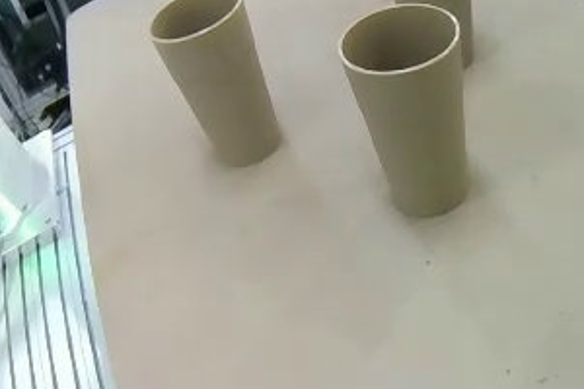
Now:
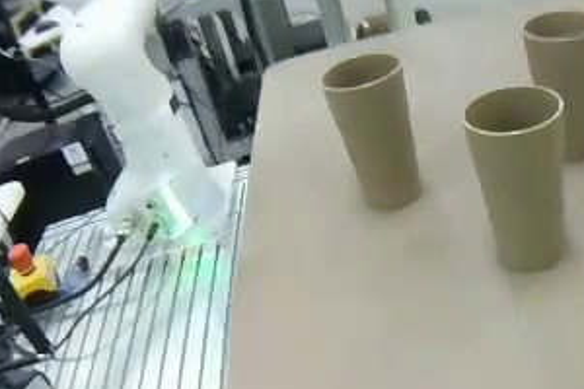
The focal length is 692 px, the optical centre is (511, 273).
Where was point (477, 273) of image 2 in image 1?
[375, 225]
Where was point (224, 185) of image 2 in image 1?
[45, 160]
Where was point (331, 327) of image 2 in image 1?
[225, 325]
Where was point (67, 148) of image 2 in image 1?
out of view
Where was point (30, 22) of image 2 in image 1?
out of view
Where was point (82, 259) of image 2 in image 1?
out of view
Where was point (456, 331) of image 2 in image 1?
[372, 302]
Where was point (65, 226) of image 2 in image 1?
out of view
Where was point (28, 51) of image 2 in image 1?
out of view
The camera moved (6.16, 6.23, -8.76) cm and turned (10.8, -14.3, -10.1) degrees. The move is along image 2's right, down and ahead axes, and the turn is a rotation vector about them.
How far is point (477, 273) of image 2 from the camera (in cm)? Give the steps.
In image 1: (375, 225)
Lens distortion: small
Corrected for the turn = (375, 225) rotated by (-10.8, 14.3, 10.1) degrees = (548, 348)
Shift in y = 348 - 273 = 75 px
Pixels from centre = 348 - 273 = 75 px
Depth = (focal length * move down - pixels from centre * move ahead) / shift = (692 * 6.23 - 75 * (-8.76)) / 75 = (4311.16 - (-657)) / 75 = 4968.16 / 75 = 66.2 cm
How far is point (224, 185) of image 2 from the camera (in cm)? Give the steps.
In image 1: (45, 160)
Lens distortion: too large to triangulate
Depth by eye ~ 114.2 cm
